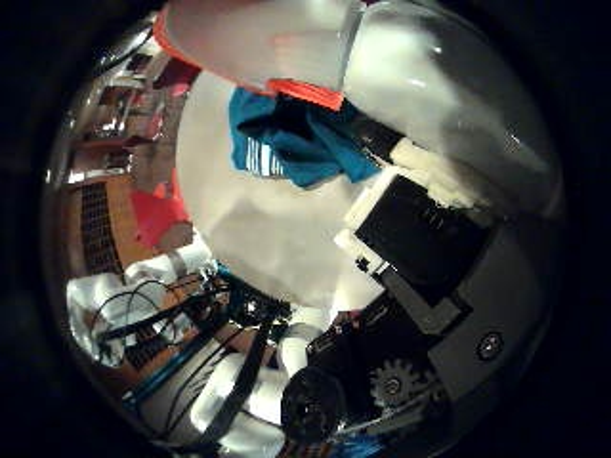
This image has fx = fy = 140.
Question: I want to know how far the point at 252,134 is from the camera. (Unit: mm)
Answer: ~171 millimetres.

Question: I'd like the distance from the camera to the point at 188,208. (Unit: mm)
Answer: ~406 millimetres.

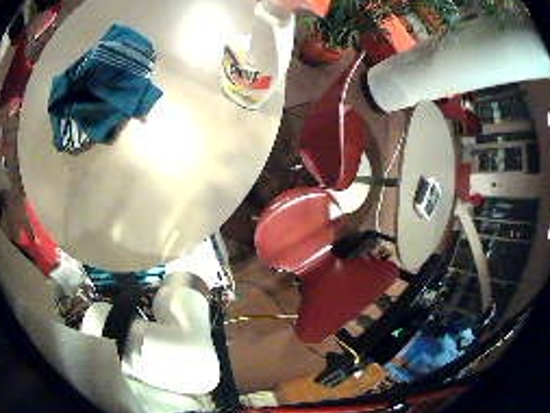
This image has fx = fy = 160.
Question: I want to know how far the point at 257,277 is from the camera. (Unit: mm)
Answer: ~1470 millimetres.

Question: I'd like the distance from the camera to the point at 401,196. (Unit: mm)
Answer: ~541 millimetres.

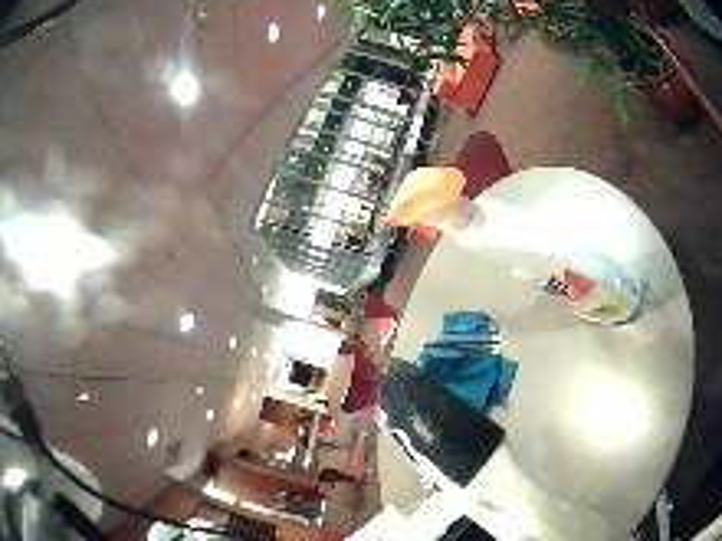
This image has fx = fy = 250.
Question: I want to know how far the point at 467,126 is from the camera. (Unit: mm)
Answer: ~3035 millimetres.

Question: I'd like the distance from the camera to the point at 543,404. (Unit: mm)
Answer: ~253 millimetres.

